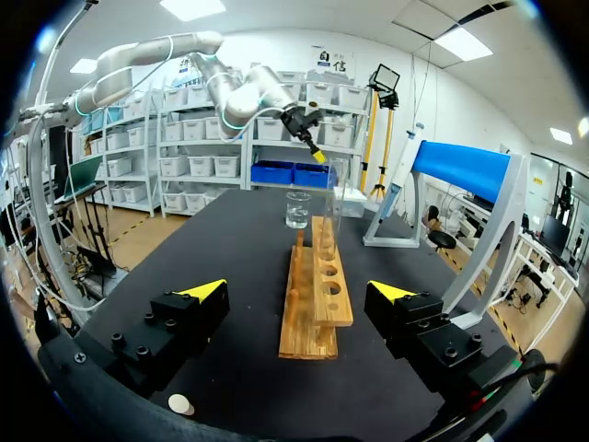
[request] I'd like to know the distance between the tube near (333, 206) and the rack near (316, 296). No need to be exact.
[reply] Roughly 10 centimetres.
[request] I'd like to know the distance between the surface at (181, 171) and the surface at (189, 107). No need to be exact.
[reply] Roughly 79 centimetres.
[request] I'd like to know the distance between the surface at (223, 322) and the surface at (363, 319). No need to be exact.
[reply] Roughly 20 centimetres.
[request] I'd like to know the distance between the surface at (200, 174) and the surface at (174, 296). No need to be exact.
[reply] Roughly 222 centimetres.
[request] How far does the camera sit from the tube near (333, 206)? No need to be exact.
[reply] Roughly 22 centimetres.
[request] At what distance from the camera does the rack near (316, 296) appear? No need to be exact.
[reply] Roughly 18 centimetres.
